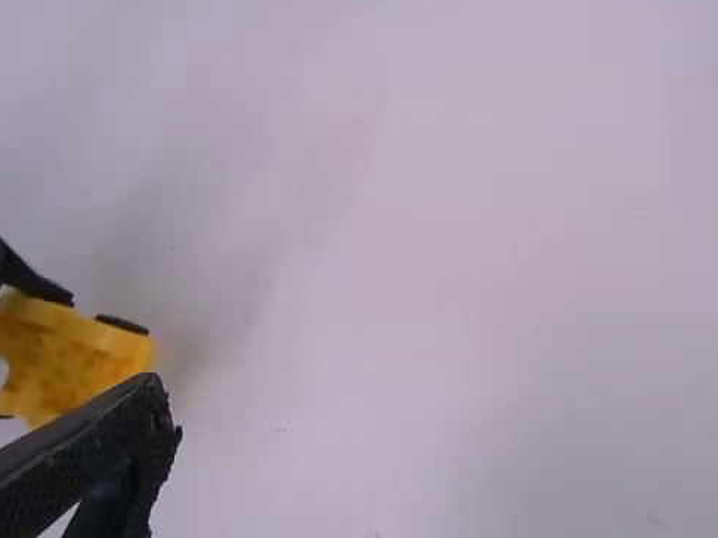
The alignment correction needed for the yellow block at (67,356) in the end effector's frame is 0.191 m left and 0.127 m down.
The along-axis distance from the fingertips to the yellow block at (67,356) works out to 0.150 m.
